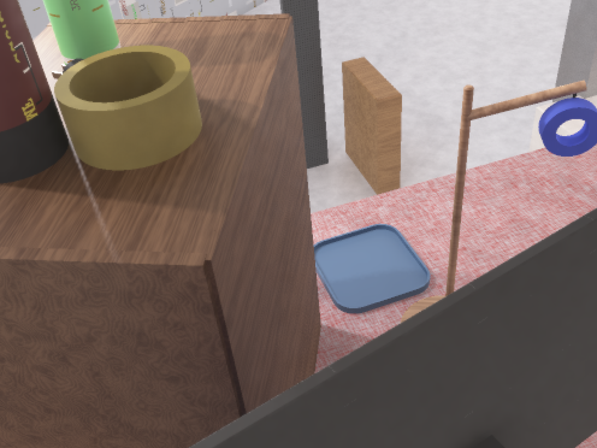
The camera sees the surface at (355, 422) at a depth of 356 mm.
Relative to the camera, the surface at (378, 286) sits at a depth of 978 mm.
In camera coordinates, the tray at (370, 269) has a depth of 1006 mm.
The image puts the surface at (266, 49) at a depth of 583 mm.
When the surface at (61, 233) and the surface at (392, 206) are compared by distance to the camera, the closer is the surface at (61, 233).
